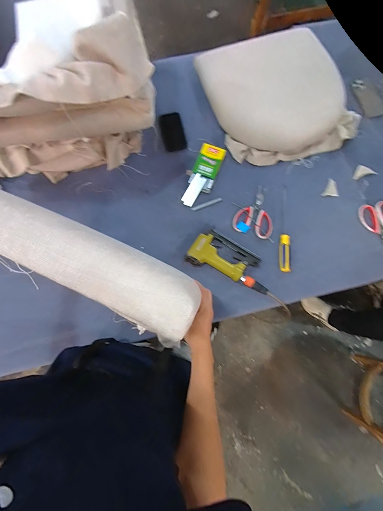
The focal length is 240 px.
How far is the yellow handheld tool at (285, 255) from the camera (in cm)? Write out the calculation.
Opposite edges: (284, 234), (284, 272)
Real size parallel to the image plane ≈ 11.8 cm
Size in pixels = 272 − 234 = 38 px
Depth = focal length × real size ÷ size in pixels = 240 × 11.8 ÷ 38 = 74.5 cm
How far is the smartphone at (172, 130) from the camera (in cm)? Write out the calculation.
Opposite edges: (167, 113), (177, 152)
Real size parallel to the image plane ≈ 14.2 cm
Size in pixels = √((177 − 167)² + (152 − 113)²) = 40 px
Depth = focal length × real size ÷ size in pixels = 240 × 14.2 ÷ 40 = 85.2 cm
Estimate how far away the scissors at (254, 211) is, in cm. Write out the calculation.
Opposite edges: (261, 187), (261, 239)
Real size parallel to the image plane ≈ 16.6 cm
Size in pixels = 239 − 187 = 52 px
Depth = focal length × real size ÷ size in pixels = 240 × 16.6 ÷ 52 = 76.6 cm
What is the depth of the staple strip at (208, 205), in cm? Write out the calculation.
Opposite edges: (191, 210), (222, 198)
Real size parallel to the image plane ≈ 10.6 cm
Size in pixels = √((222 − 191)² + (210 − 198)²) = 33 px
Depth = focal length × real size ÷ size in pixels = 240 × 10.6 ÷ 33 = 77.1 cm
